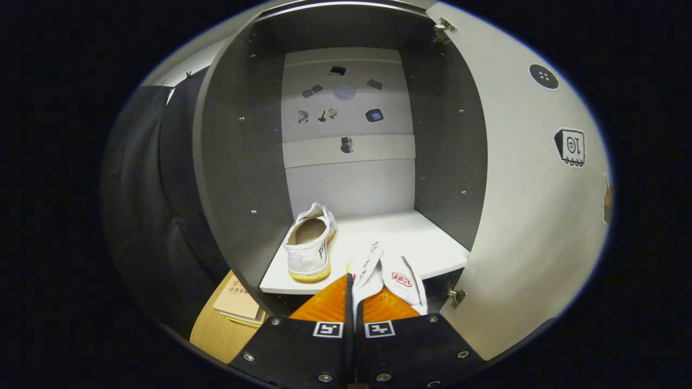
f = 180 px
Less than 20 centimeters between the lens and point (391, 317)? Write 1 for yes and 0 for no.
1
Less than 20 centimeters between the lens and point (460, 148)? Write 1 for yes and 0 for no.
0
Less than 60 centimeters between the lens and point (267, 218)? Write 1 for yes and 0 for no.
1
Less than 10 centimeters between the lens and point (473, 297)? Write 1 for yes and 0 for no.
0
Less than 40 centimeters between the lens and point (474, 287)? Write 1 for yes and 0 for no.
1
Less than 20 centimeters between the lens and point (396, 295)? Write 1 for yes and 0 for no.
1
